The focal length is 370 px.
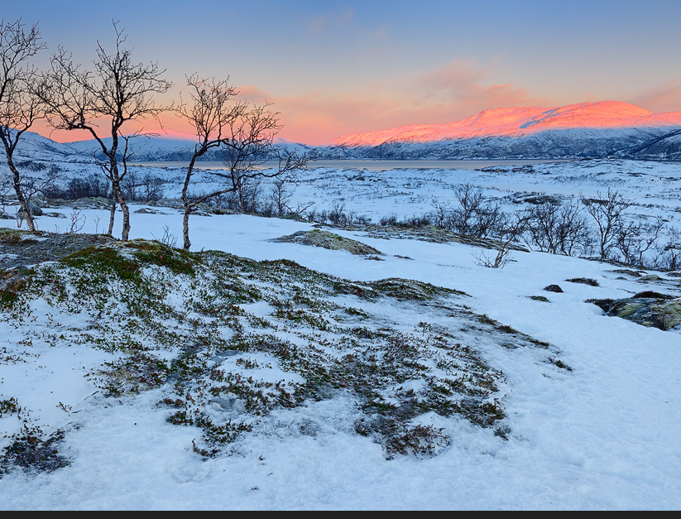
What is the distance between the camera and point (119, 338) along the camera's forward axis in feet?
26.1

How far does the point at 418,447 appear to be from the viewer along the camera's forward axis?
6.22 meters

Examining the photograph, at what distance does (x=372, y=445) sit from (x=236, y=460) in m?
2.19

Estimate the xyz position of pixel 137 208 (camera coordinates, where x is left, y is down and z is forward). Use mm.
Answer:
(28309, -7168, 49781)

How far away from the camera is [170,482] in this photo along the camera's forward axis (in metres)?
4.73

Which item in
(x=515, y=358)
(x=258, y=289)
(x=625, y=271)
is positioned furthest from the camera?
(x=625, y=271)

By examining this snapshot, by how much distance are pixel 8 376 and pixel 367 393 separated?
636cm

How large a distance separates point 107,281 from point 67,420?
5.33 meters

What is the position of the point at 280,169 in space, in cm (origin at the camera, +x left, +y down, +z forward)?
(323, -486, 1951)

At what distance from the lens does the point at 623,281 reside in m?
29.7

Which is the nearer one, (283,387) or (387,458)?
(387,458)

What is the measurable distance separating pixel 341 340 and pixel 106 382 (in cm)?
597

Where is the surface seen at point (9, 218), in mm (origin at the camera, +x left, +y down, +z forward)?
(28143, -3449, 29857)

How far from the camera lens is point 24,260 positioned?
13348 mm

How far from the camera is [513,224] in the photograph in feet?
231

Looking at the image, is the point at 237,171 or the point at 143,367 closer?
the point at 143,367

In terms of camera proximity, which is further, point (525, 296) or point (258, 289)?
point (525, 296)

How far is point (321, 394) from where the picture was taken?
7.61 meters

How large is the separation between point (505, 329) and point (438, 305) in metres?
3.10

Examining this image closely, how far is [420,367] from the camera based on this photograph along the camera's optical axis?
30.4ft

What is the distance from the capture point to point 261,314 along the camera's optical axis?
11.6m

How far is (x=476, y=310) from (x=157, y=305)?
13.1m

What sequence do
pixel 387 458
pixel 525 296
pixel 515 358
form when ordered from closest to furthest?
1. pixel 387 458
2. pixel 515 358
3. pixel 525 296
